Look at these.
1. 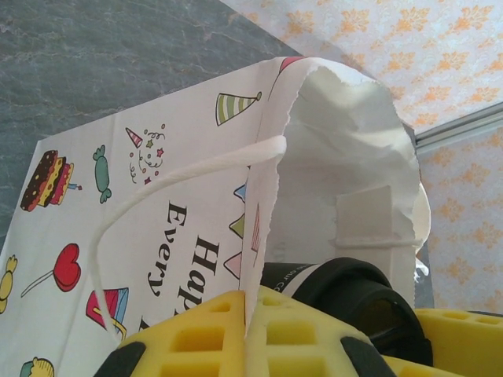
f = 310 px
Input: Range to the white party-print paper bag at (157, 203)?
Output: about 5.7 inches
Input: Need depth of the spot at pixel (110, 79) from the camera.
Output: about 14.1 inches
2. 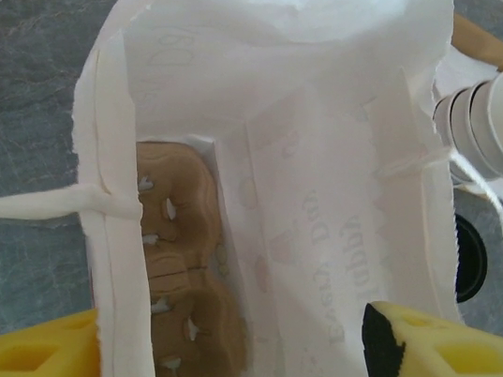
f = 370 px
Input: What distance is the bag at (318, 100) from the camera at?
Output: about 7.1 inches
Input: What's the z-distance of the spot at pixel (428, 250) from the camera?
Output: about 5.1 inches
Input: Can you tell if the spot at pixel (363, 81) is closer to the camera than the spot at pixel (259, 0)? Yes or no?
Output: no
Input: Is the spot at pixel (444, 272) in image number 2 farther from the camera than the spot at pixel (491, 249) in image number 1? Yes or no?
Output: no
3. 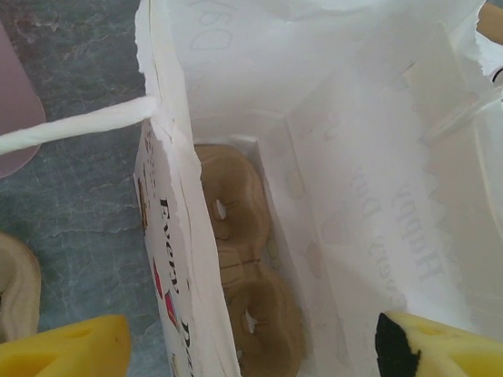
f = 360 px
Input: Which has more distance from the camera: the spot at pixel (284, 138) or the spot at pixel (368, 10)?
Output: the spot at pixel (284, 138)
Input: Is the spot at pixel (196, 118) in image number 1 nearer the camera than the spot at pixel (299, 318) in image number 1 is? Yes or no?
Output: no
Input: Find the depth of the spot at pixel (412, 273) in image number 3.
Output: about 7.6 inches
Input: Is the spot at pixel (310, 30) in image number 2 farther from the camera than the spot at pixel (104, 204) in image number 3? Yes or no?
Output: no
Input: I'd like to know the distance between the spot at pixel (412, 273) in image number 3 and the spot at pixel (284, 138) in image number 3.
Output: about 5.3 inches
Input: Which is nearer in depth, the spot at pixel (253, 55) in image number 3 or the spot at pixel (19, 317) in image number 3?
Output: the spot at pixel (253, 55) in image number 3
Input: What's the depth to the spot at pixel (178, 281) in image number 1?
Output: about 5.0 inches
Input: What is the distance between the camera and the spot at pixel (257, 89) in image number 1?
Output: about 4.9 inches
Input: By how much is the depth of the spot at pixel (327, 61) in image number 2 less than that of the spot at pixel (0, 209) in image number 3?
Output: 5.0 inches
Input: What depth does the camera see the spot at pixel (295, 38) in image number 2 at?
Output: about 5.7 inches
